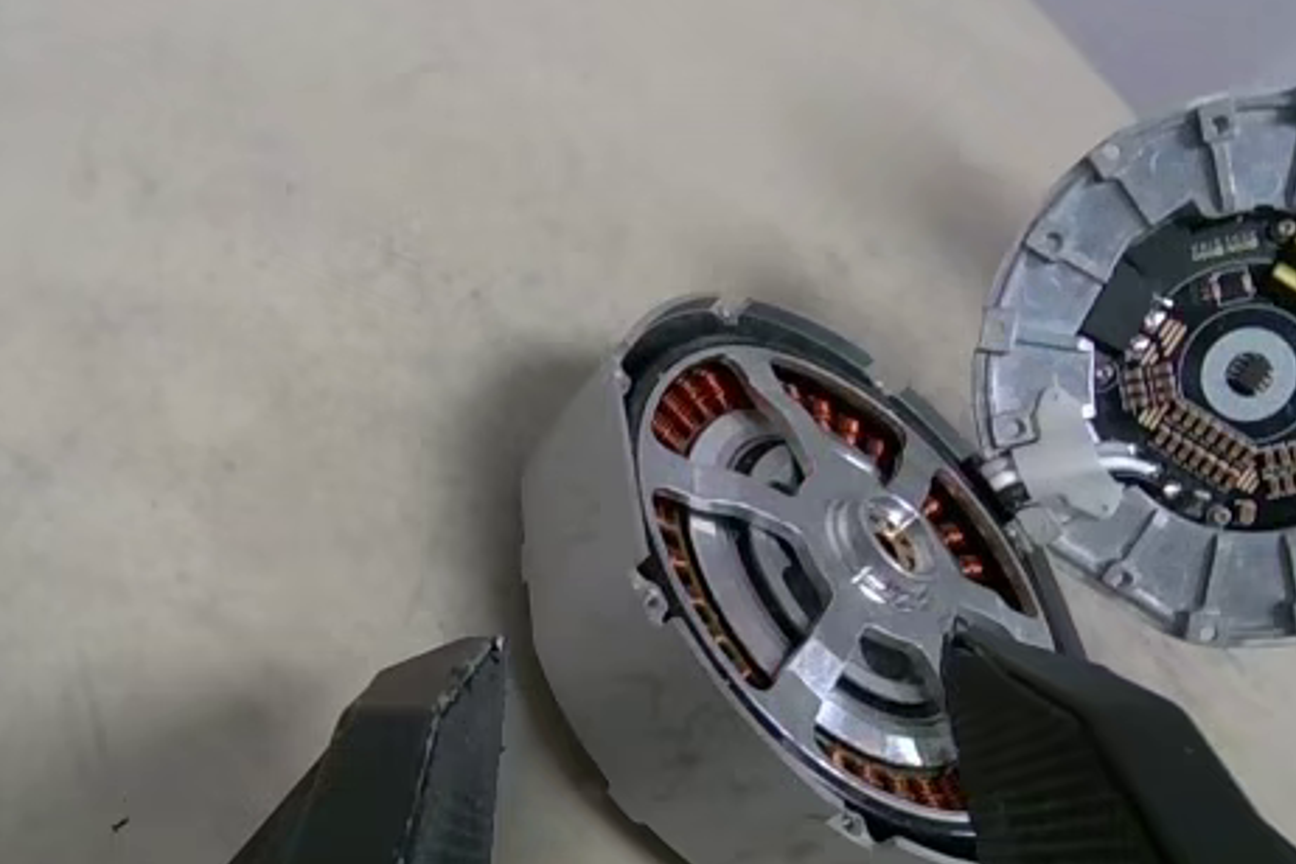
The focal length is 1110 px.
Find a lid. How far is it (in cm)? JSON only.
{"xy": [1238, 357], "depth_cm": 18.1}
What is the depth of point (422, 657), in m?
0.10
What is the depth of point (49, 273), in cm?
14.5
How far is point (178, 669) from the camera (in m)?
0.12
